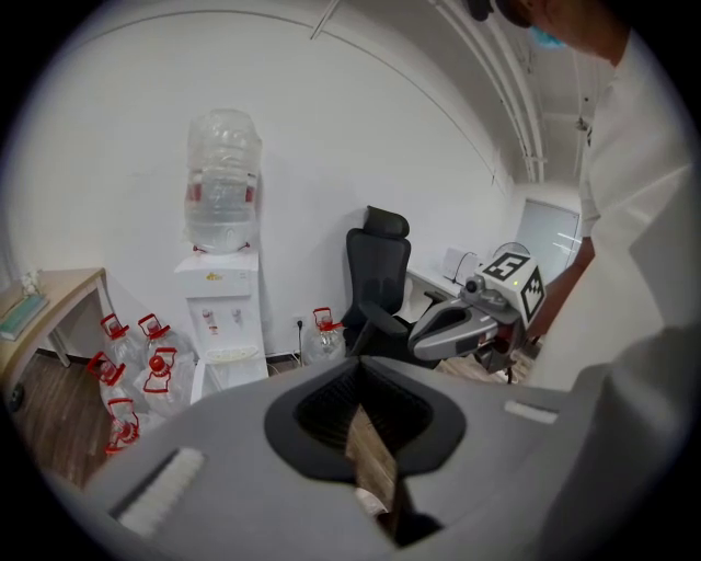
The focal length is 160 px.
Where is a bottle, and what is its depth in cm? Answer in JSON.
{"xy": [324, 343], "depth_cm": 85.8}
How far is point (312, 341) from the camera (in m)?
0.876
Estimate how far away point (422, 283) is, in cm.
123.0
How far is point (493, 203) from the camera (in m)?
1.841
